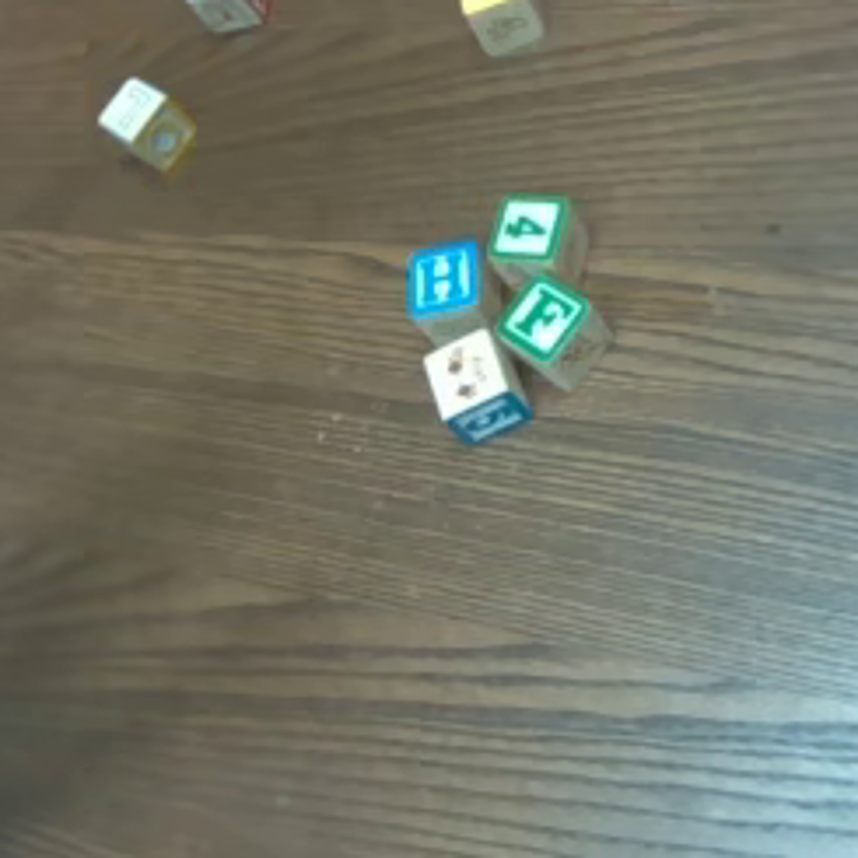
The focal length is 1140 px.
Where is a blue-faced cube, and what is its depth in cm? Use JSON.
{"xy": [481, 400], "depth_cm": 44.2}
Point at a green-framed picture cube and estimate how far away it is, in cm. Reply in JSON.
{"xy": [537, 246], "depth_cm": 45.4}
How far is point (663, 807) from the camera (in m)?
0.399
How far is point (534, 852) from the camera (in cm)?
40.9
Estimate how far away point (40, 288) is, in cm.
59.2
